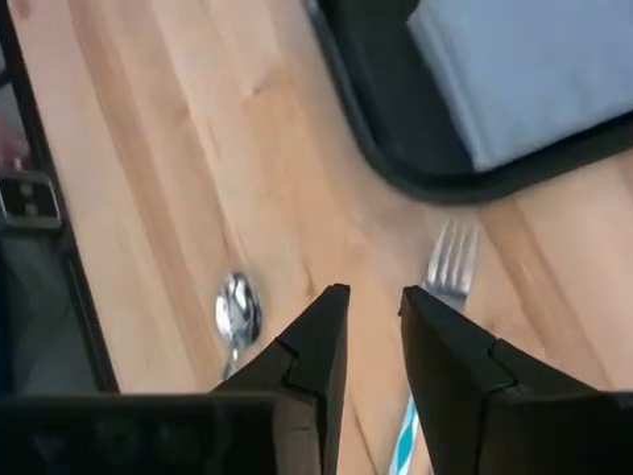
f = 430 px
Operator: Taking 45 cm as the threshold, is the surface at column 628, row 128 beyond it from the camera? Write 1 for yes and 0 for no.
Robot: 0
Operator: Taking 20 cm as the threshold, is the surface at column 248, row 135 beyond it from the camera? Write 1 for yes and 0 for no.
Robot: 1
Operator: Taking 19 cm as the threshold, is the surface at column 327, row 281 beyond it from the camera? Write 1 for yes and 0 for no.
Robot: 1
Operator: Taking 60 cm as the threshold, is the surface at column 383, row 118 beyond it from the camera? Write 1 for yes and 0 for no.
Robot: 0
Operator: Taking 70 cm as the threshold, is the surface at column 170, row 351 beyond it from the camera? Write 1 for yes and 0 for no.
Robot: 0
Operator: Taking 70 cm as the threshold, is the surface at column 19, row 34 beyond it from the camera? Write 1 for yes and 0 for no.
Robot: 0
